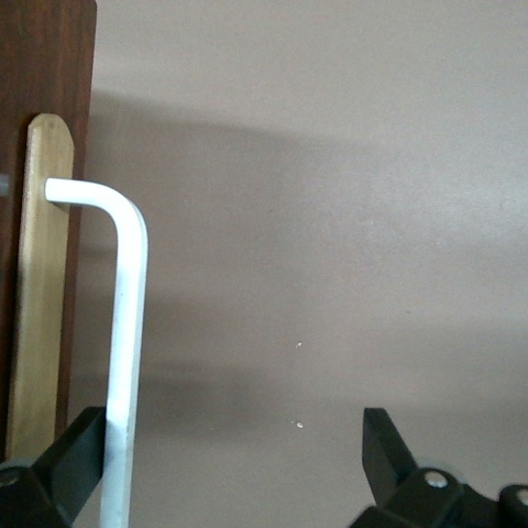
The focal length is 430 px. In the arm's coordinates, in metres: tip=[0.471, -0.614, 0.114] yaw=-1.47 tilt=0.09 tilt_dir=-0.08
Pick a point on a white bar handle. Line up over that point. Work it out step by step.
White bar handle: at (61, 191)
Where the gripper would land: (246, 362)
Gap right in the image ≈ -0.055 m
Gap up in the image ≈ 0.088 m
Image right, in the arm's axes = (cos(yaw), sin(yaw)) = (cos(-1.47), sin(-1.47)) = (0.101, -0.995)
Image up, in the arm's axes = (-sin(yaw), cos(yaw)) = (0.995, 0.101)
Move = gap right × image right + gap up × image up = -0.055 × (0.101, -0.995) + 0.088 × (0.995, 0.101) = (0.082, 0.064) m
Goal = tip + move = (0.471, -0.614) + (0.082, 0.064) = (0.553, -0.550) m
Distance to move = √(0.082² + 0.064²) = 0.104 m
Lined up before the move (within 0.02 m)? 0.104 ≥ 0.02, so no
